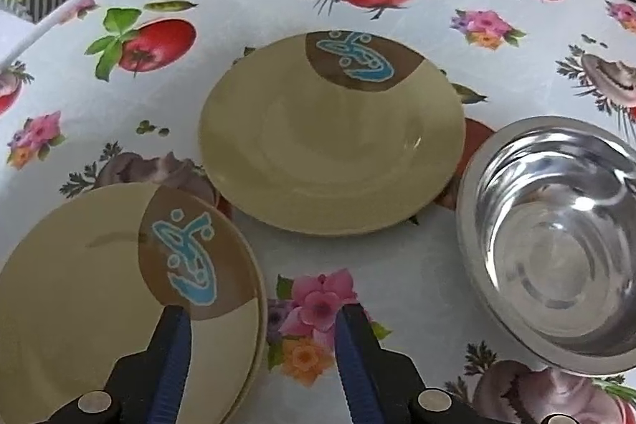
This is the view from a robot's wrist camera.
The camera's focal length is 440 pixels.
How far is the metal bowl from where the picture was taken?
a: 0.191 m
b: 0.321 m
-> a
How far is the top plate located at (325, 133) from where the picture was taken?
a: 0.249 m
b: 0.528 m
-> a
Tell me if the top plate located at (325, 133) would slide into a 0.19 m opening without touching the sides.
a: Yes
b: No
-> a
